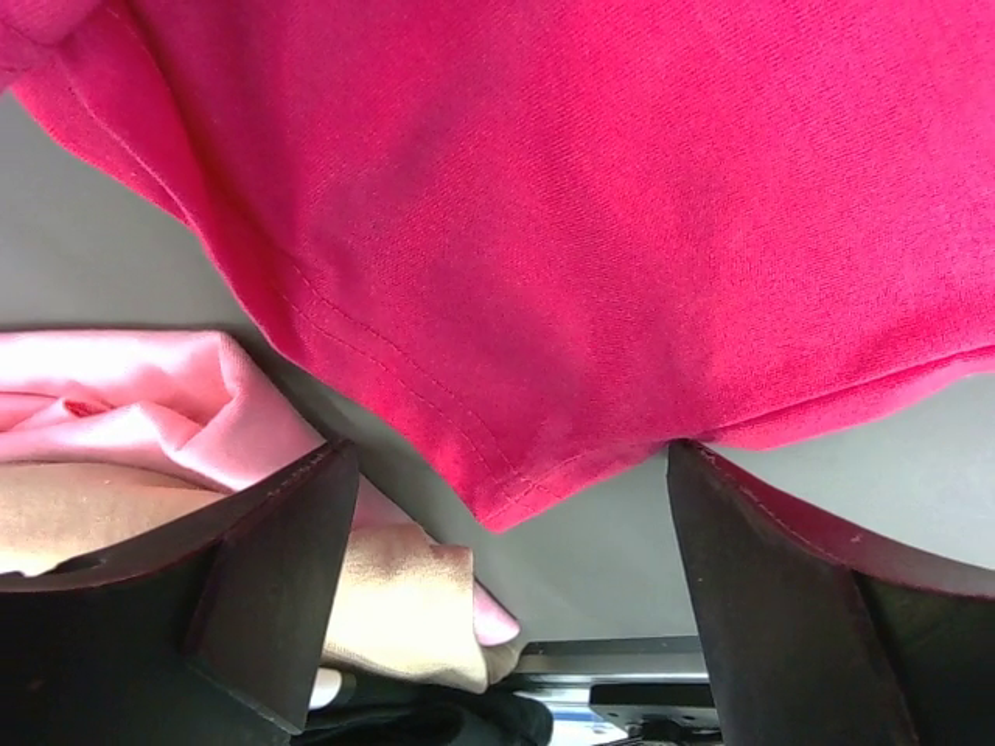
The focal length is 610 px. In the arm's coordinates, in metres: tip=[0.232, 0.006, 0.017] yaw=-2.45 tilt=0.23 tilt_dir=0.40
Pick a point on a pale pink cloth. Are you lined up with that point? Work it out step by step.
Pale pink cloth: at (167, 403)
Spot straight below the gripper: (512, 440)
Error right in the image ~ -0.093 m
Error up in the image ~ 0.000 m
Image right, in the arm's axes = (cos(yaw), sin(yaw)) = (cos(-2.45), sin(-2.45)) = (-0.770, -0.638)
Image up, in the arm's axes = (-sin(yaw), cos(yaw)) = (0.638, -0.770)
Move = error right * image right + error up * image up = -0.093 * (-0.770, -0.638) + 0.000 * (0.638, -0.770) = (0.072, 0.059) m
New position = tip + move = (0.232, 0.006) + (0.072, 0.059) = (0.304, 0.065) m
Distance to move = sqrt(0.072**2 + 0.059**2) = 0.093 m
Lined up (within 0.02 m)? 0.093 >= 0.02, so no
